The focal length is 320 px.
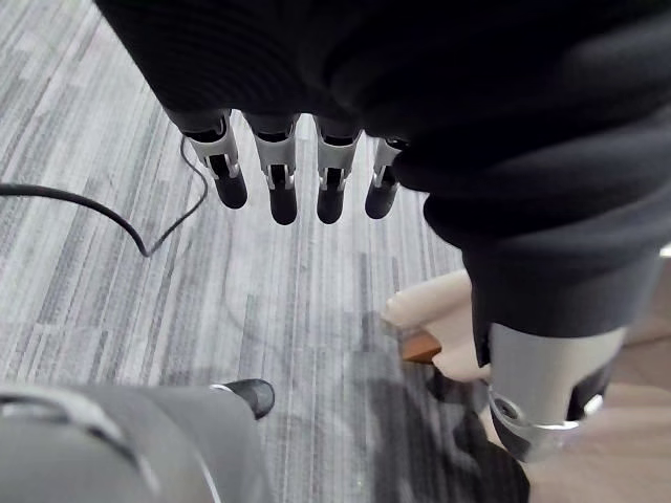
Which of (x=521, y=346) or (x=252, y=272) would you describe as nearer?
(x=521, y=346)

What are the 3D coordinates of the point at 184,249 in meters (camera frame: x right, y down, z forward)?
(-0.309, -0.023, 0.613)

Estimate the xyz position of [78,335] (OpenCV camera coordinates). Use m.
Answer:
(-0.444, 0.124, 0.530)

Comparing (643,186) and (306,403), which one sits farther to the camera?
(306,403)

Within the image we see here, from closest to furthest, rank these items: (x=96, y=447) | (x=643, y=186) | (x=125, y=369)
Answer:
(x=643, y=186)
(x=96, y=447)
(x=125, y=369)

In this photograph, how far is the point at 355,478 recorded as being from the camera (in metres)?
0.538

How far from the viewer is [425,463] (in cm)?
55.6

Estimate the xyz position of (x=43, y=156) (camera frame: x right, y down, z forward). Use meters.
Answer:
(-0.600, -0.210, 0.631)

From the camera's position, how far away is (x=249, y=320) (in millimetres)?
590

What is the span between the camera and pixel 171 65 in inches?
2.84

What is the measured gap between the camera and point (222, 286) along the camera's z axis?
1.974 feet

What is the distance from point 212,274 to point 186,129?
1.755ft

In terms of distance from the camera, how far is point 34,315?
53.1 cm

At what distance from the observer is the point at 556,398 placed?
0.073 meters

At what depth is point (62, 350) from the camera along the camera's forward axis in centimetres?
51.8

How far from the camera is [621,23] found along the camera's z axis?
0.037 meters

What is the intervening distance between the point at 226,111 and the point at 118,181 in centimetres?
67.0

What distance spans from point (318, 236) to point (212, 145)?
0.536 m

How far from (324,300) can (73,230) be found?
0.489 m

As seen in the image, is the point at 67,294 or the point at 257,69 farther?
the point at 67,294

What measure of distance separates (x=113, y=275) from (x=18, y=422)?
483mm

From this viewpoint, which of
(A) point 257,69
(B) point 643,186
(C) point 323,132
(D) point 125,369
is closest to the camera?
(B) point 643,186

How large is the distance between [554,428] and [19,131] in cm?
95.5
